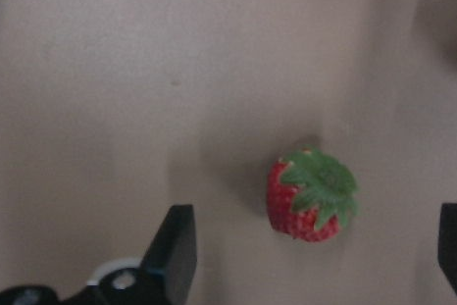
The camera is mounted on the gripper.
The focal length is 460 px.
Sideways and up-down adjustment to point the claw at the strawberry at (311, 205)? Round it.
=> Slide 0 centimetres to the left and 1 centimetre up.
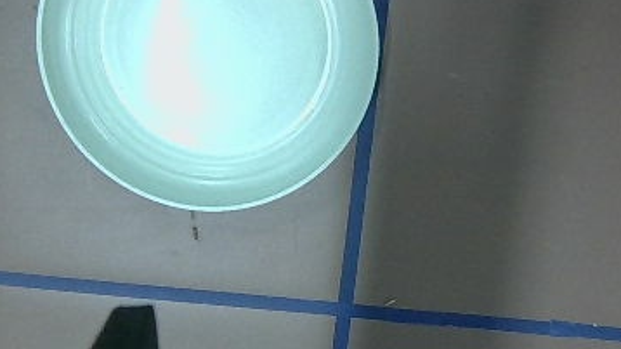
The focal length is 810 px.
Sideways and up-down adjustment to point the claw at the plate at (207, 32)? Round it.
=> Slide 10 centimetres to the left and 3 centimetres up.
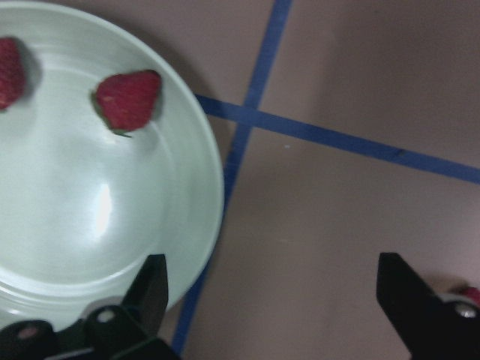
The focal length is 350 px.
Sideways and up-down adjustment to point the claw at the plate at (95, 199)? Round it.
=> Slide 10 centimetres to the left and 2 centimetres up.
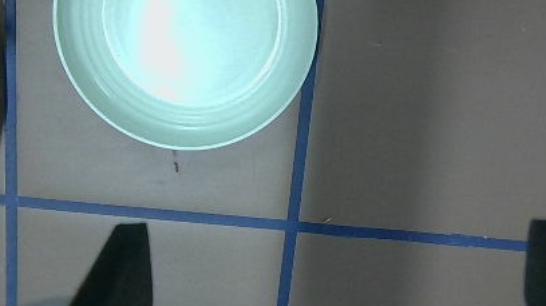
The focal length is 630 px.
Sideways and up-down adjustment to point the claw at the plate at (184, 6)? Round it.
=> Slide 10 centimetres to the left and 3 centimetres up.
